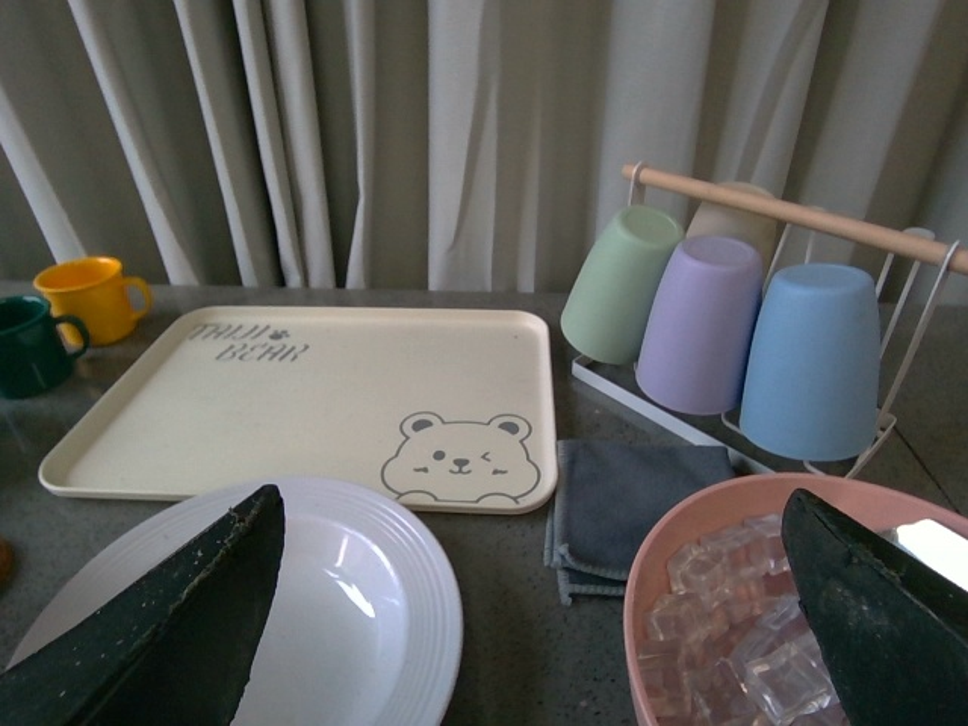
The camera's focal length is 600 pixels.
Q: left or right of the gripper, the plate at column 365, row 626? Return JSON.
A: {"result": "left"}
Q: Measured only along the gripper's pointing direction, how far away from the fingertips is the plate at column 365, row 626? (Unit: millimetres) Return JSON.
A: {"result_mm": 139}
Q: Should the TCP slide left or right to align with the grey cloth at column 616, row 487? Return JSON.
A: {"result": "right"}
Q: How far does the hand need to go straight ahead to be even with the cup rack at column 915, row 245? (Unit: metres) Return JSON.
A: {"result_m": 0.281}
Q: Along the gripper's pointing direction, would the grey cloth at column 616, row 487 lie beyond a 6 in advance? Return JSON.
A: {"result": true}
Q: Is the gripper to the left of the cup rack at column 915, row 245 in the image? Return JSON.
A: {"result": true}
